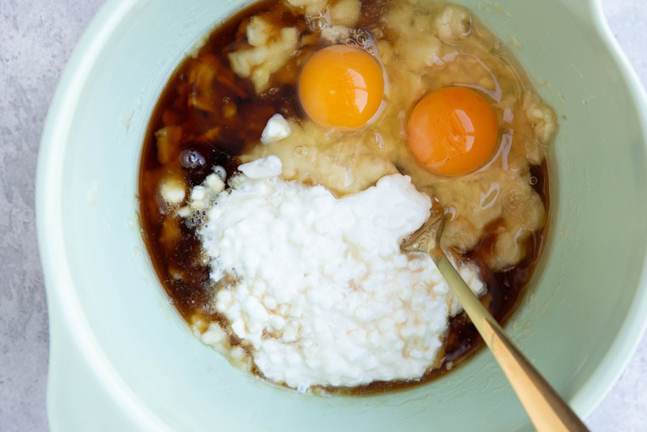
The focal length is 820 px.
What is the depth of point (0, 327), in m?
0.362
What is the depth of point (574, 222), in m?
0.342
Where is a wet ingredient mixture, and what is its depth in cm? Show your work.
Position in the image: (345, 183)
Opposite edges: (215, 348), (474, 18)
Apparent size = sqrt((474 - 215)**2 + (348 - 18)**2) = 420 px
True size ~ 18.2 cm
Depth = focal length * true size / apparent size = 820 * 18.2 / 420 = 35.5 cm
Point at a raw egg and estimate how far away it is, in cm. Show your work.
Position in the image: (452, 131)
Opposite edges: (408, 142), (497, 120)
Apparent size = sqrt((497 - 408)**2 + (142 - 120)**2) = 92 px
True size ~ 3.9 cm
Depth = focal length * true size / apparent size = 820 * 3.9 / 92 = 34.8 cm
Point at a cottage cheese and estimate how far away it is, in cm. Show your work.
Position in the image: (327, 280)
Opposite edges: (206, 221), (444, 336)
Apparent size = sqrt((444 - 206)**2 + (336 - 221)**2) = 264 px
True size ~ 11.1 cm
Depth = focal length * true size / apparent size = 820 * 11.1 / 264 = 34.5 cm
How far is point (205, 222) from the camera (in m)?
0.357
